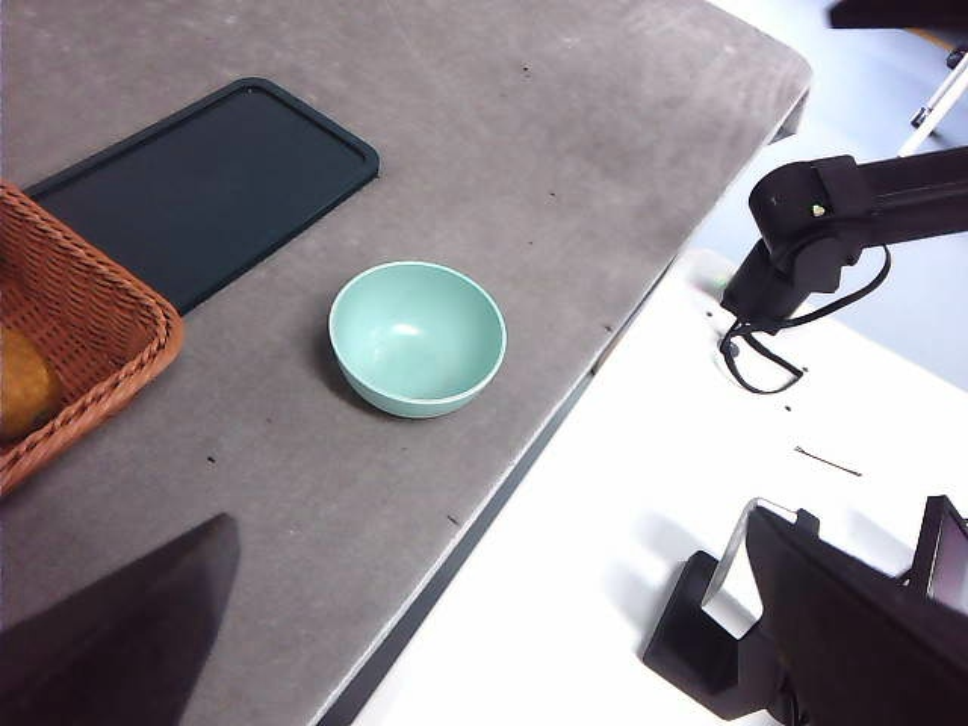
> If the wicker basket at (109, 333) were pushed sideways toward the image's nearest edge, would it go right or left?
left
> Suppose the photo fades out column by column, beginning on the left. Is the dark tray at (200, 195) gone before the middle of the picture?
yes
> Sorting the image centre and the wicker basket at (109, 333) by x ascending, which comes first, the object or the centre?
the object
